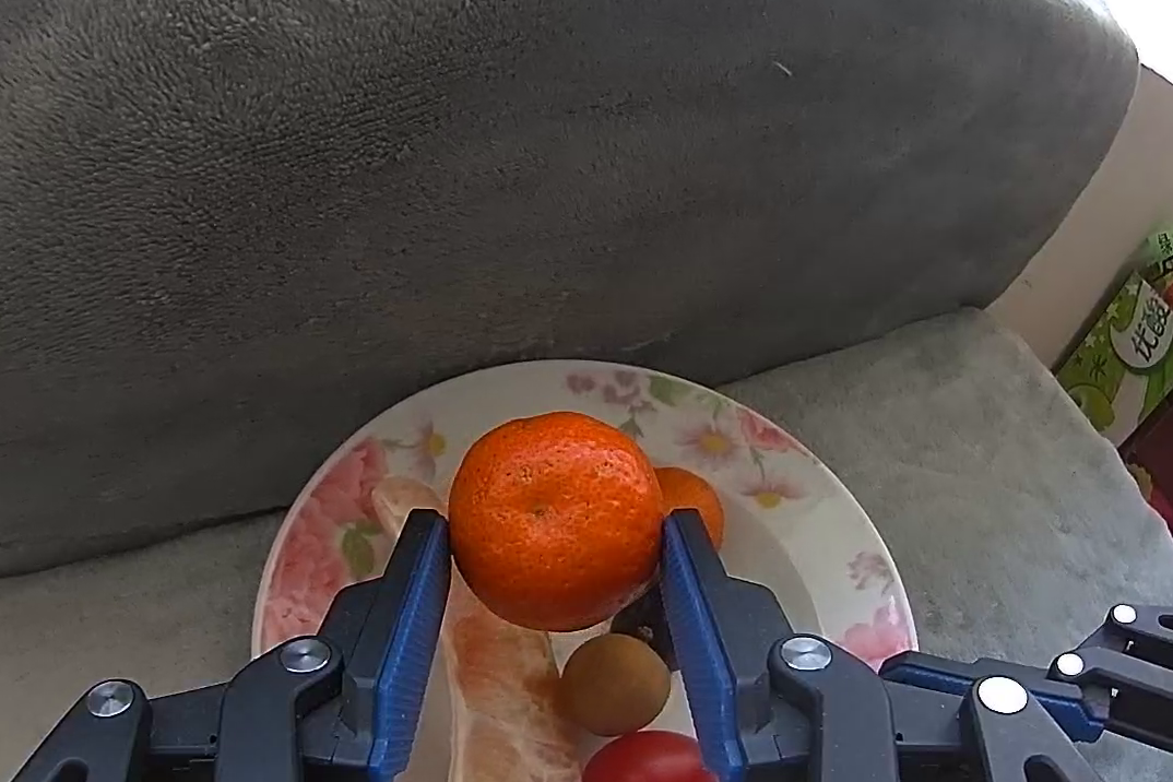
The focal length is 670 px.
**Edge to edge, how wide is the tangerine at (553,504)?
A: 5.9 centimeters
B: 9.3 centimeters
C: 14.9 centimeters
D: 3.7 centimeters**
D

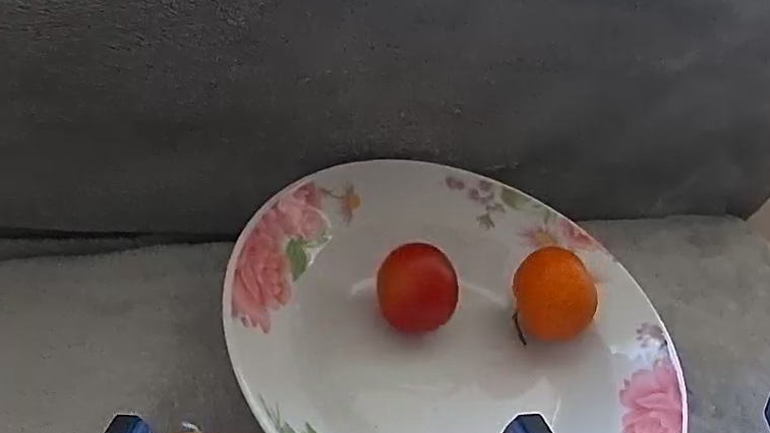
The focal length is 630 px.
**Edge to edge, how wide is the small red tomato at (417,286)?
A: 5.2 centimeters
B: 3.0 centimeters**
B

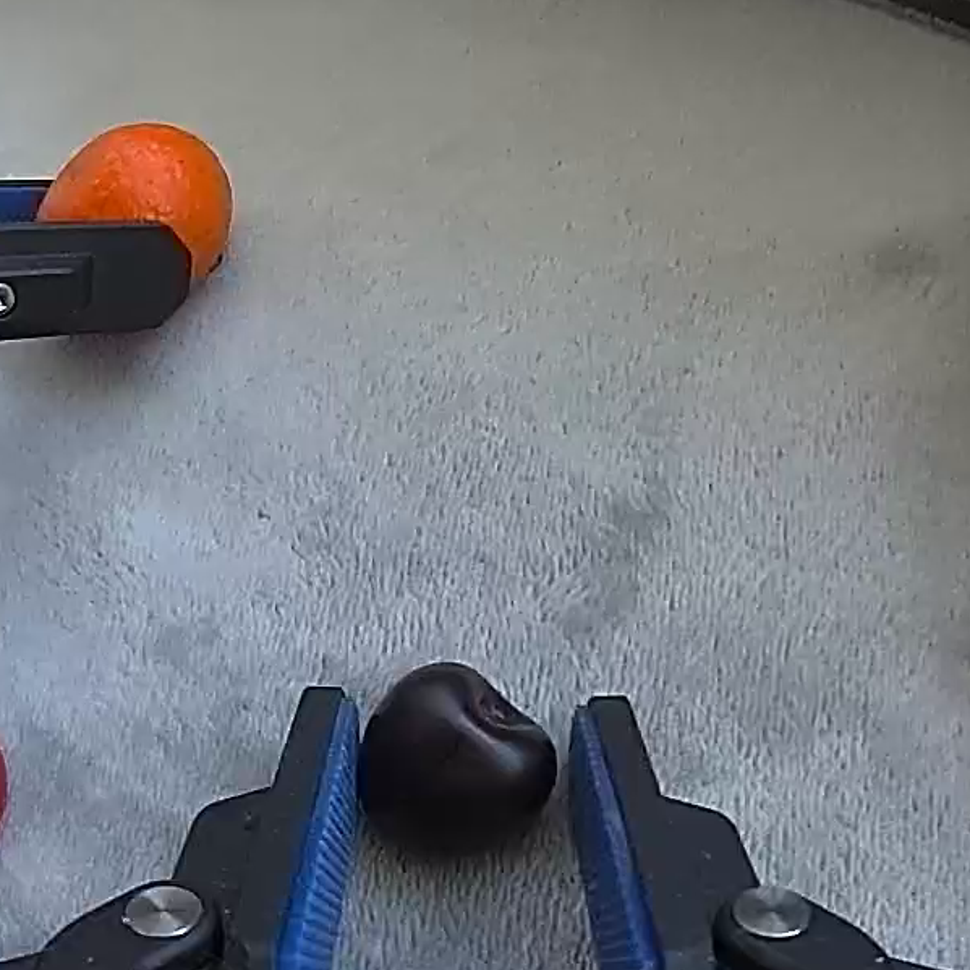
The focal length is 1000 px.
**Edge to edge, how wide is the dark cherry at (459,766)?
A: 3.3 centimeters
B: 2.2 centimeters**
B

